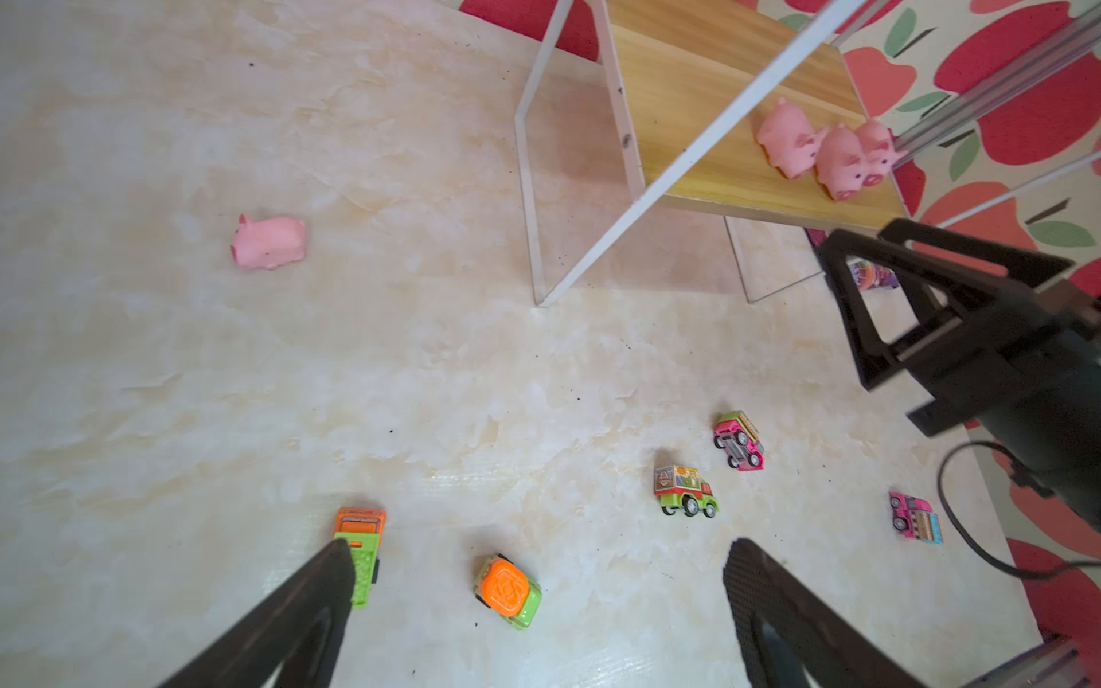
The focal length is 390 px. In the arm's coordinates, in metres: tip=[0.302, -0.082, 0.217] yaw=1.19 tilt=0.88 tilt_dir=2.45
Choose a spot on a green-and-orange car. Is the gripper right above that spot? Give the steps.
Green-and-orange car: pixel (506, 591)
Where the gripper would land: (436, 514)
Offset right in the image ≈ 0.044 m
Offset up in the image ≈ -0.042 m
Image right, in the arm's axes = (cos(yaw), sin(yaw)) = (cos(1.19), sin(1.19)) = (0.372, 0.928)
Image up, in the arm's axes = (-sin(yaw), cos(yaw)) = (-0.928, 0.372)
Move = offset right · image right + offset up · image up = 0.044 · (0.372, 0.928) + (-0.042) · (-0.928, 0.372) = (0.055, 0.025) m
Goal = tip + move = (0.302, -0.082) + (0.055, 0.025) = (0.357, -0.057) m
Length of the move = √(0.055² + 0.025²) = 0.060 m
Lined up (within 0.02 m)? 0.060 ≥ 0.02, so no
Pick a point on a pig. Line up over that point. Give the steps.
Pig: pixel (789, 139)
Where the gripper would land: (436, 514)
Offset right in the image ≈ 0.195 m
Offset up in the image ≈ 0.223 m
Image right, in the arm's axes = (cos(yaw), sin(yaw)) = (cos(1.19), sin(1.19)) = (0.372, 0.928)
Image up, in the arm's axes = (-sin(yaw), cos(yaw)) = (-0.928, 0.372)
Move = offset right · image right + offset up · image up = 0.195 · (0.372, 0.928) + 0.223 · (-0.928, 0.372) = (-0.134, 0.264) m
Goal = tip + move = (0.302, -0.082) + (-0.134, 0.264) = (0.168, 0.182) m
Length of the move = √((-0.134)² + 0.264²) = 0.296 m
Lined up before moving (within 0.02 m)? 0.296 ≥ 0.02, so no
